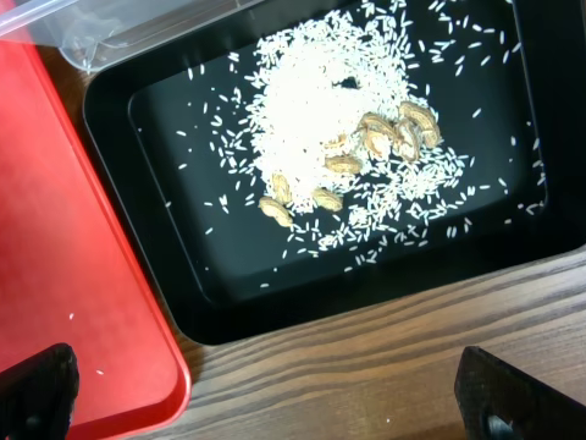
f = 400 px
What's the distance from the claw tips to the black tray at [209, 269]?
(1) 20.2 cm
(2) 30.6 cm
(1) 20.2 cm
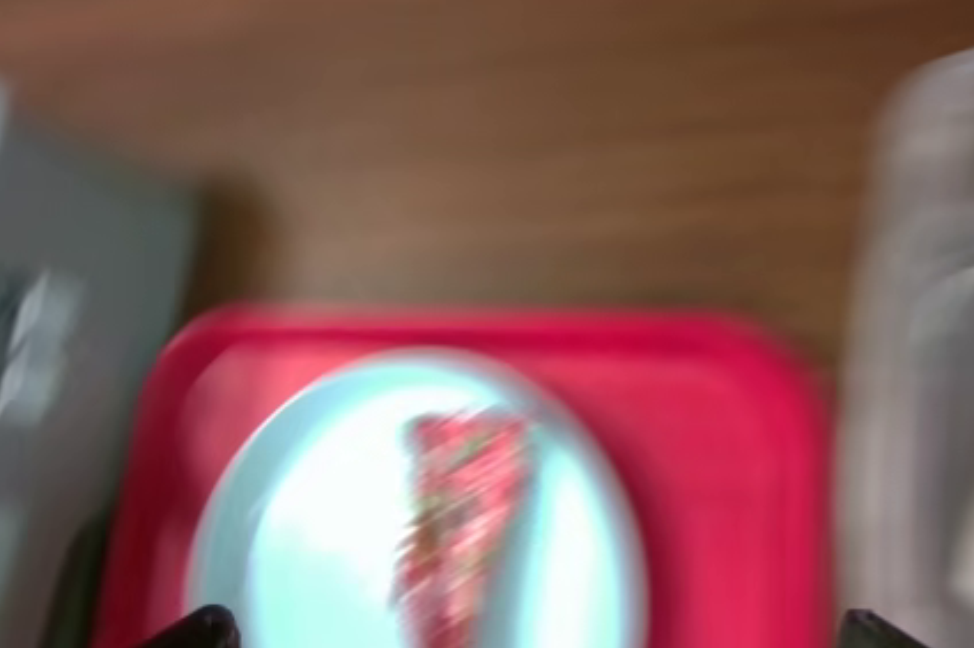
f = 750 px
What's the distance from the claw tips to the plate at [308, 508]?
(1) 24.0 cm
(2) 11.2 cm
(1) 24.0 cm
